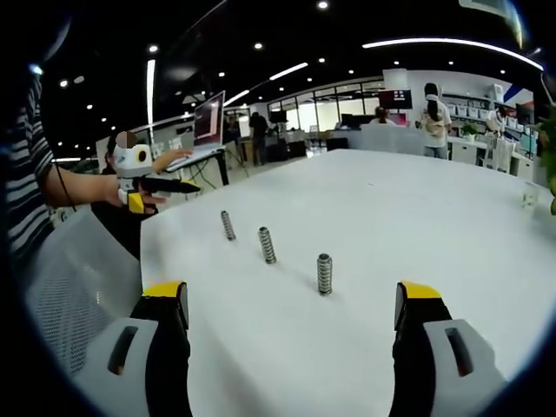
Checking the surface at x=252, y=355 against the surface at x=393, y=127, the one with less depth is the surface at x=252, y=355.
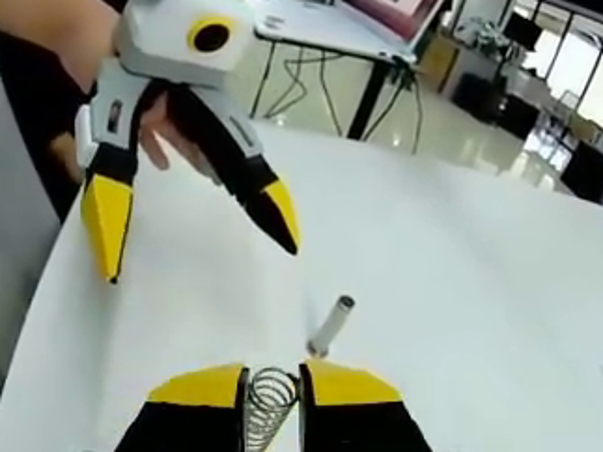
Checking the surface at x=353, y=243 against the surface at x=92, y=318, the one with less depth is the surface at x=92, y=318.
